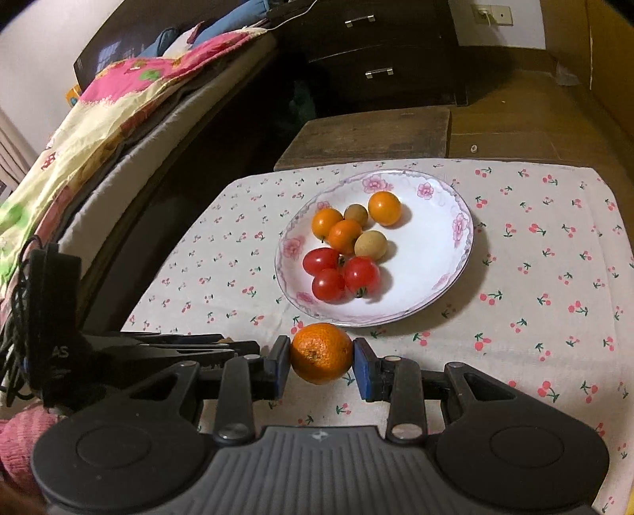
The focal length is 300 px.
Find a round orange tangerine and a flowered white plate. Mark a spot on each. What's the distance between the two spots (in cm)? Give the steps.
Round orange tangerine: at (322, 352), depth ≈ 13.0 cm
Flowered white plate: at (429, 295), depth ≈ 20.4 cm
Offset across the image ≈ 8.1 cm
Depth offset = 20.4 - 13.0 = 7.4 cm
Straight-line distance = √(offset across the image² + depth offset²) = √(8.1² + 7.4²) = 11.0 cm
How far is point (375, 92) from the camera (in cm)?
85.9
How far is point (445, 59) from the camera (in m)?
0.674
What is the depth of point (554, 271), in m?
0.196
